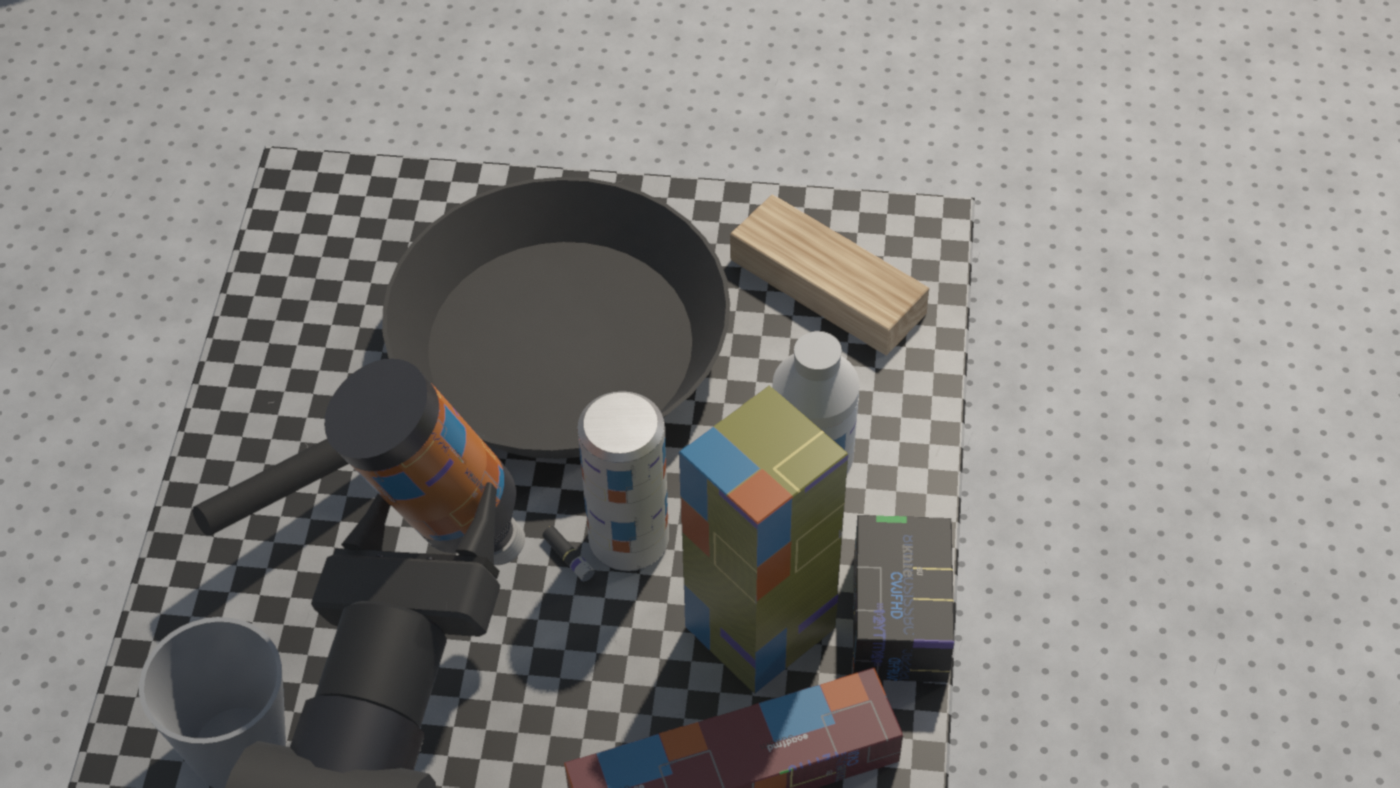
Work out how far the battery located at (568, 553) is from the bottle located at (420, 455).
0.23 meters
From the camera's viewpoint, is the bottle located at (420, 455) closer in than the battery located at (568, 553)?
yes
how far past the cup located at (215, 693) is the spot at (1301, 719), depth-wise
0.72 meters
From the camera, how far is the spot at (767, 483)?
1.22 meters
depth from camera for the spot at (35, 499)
2.23 meters
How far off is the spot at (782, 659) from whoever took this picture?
1.36 meters
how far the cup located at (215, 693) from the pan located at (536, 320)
0.36 meters
